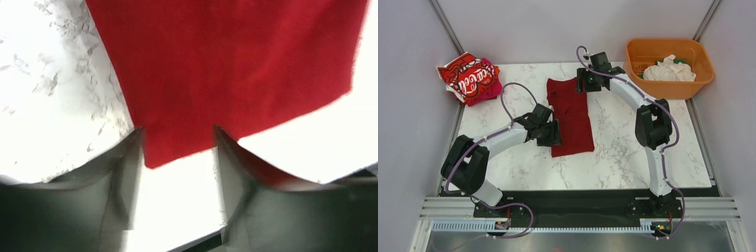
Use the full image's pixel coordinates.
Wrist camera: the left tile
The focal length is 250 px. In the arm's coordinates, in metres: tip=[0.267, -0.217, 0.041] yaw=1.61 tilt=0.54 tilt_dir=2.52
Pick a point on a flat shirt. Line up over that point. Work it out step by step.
Flat shirt: pixel (226, 31)
Spot straight below the gripper: (168, 120)
Gap right in the picture ≈ 0.036 m
Gap up in the picture ≈ 0.055 m
Picture right, in the arm's axes = (cos(yaw), sin(yaw)) = (cos(1.61), sin(1.61)) = (-0.039, 0.999)
Picture up, in the arm's axes = (-sin(yaw), cos(yaw)) = (-0.999, -0.039)
Move = gap right × picture right + gap up × picture up = 0.036 × (-0.039, 0.999) + 0.055 × (-0.999, -0.039) = (-0.056, 0.034) m
New position = tip + move = (0.267, -0.217) + (-0.056, 0.034) = (0.211, -0.183) m
Length of the move = √((-0.056)² + 0.034²) = 0.066 m
Lined up before moving (within 0.02 m)? 0.066 ≥ 0.02, so no
